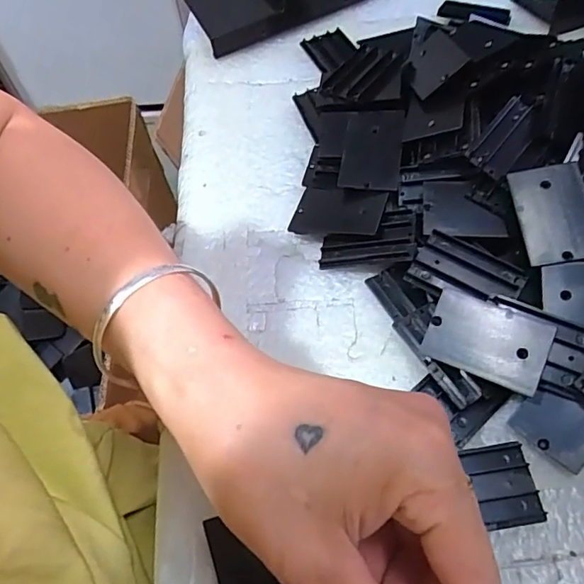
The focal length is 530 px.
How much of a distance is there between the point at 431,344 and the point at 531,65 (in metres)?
0.192

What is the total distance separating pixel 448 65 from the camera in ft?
1.081

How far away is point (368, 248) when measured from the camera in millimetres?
301

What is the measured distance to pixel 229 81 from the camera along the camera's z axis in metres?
0.404

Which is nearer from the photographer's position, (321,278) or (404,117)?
(321,278)

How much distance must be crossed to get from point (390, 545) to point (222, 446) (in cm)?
7.6

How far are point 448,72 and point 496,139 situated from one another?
62mm

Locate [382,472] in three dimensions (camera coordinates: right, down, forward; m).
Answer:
(0.025, 0.051, 0.148)

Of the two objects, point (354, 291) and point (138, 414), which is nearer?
point (354, 291)

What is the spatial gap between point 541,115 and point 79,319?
27.0cm

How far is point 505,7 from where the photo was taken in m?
0.422

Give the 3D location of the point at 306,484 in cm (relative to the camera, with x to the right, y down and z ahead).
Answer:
(0.4, 5.5, 15.2)

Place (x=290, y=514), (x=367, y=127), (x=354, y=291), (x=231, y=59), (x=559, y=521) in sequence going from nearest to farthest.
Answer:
(x=290, y=514)
(x=559, y=521)
(x=354, y=291)
(x=367, y=127)
(x=231, y=59)

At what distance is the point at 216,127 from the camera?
1.236 ft

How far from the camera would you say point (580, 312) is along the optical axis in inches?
10.18

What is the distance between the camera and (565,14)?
40.6 cm

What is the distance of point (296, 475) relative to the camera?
15.2 centimetres

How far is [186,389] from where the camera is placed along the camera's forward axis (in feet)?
0.565

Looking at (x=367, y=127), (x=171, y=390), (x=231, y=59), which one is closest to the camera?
(x=171, y=390)

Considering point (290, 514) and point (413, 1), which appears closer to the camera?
point (290, 514)

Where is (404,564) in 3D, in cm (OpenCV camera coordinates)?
(4.0, 9.6, 18.6)

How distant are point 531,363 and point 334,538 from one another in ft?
0.463

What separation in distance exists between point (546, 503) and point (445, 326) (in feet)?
0.296
